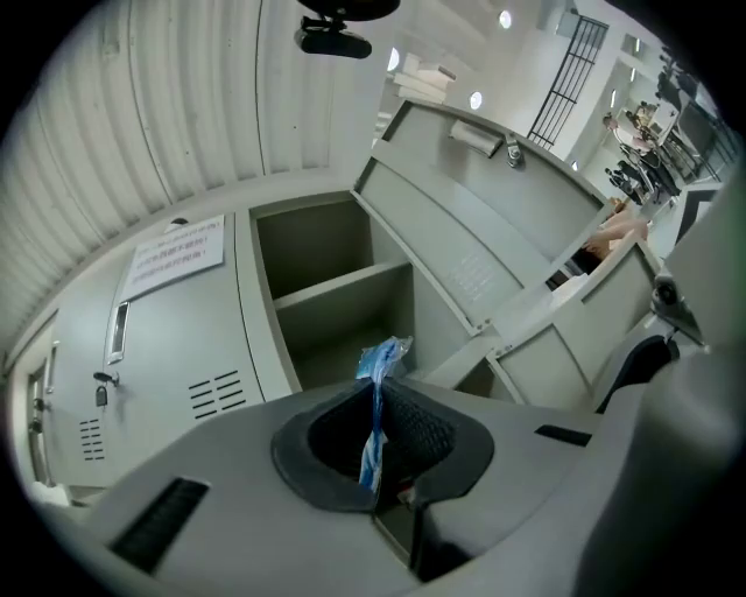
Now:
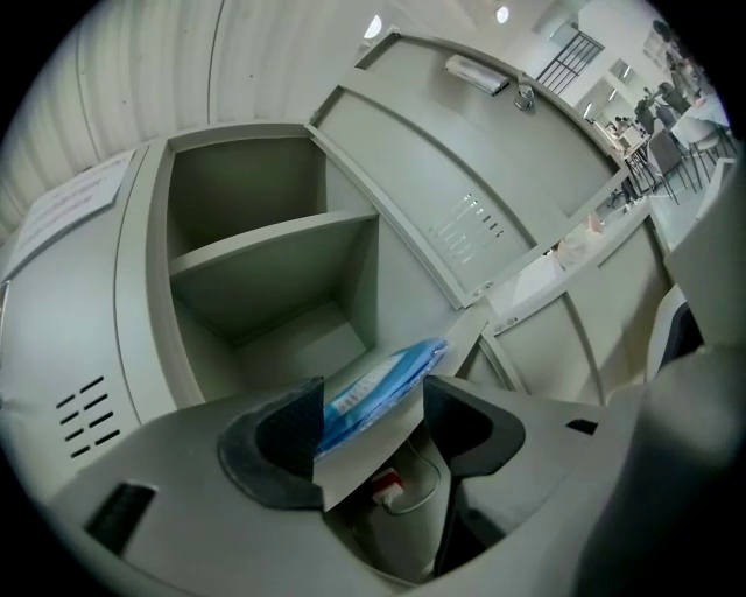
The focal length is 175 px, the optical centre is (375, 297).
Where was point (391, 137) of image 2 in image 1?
[414, 205]
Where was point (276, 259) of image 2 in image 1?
[338, 300]
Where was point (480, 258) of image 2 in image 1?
[484, 298]
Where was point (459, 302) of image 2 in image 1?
[469, 333]
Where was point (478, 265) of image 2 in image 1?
[482, 304]
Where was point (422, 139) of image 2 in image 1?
[436, 207]
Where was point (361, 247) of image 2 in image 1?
[401, 286]
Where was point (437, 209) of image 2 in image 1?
[450, 262]
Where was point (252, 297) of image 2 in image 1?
[318, 325]
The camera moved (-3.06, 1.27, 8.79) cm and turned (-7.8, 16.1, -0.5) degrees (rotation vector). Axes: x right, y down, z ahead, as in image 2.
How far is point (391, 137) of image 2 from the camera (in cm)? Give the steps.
Same point in image 1: (414, 205)
Lens distortion: too large to triangulate
Depth by eye: about 19.1 cm
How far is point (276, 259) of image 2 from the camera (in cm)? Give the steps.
Same point in image 1: (338, 300)
Lens distortion: too large to triangulate
Depth by eye: about 22.5 cm
